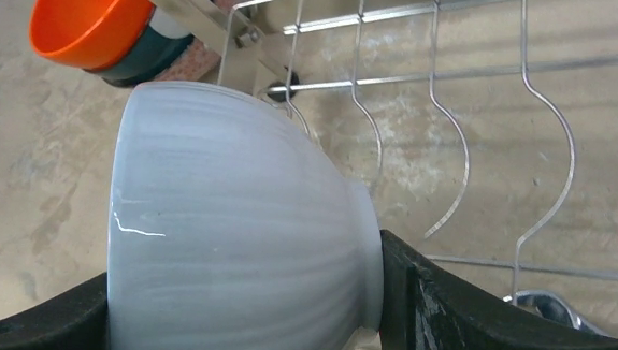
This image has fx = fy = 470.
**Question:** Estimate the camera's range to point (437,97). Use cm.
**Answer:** 26.6

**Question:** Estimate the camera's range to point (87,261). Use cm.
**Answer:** 35.9

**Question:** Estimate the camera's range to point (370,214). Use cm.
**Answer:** 13.3

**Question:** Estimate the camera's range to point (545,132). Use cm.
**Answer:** 23.6

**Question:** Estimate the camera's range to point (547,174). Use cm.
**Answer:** 23.0

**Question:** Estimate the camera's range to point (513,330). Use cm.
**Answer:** 7.4

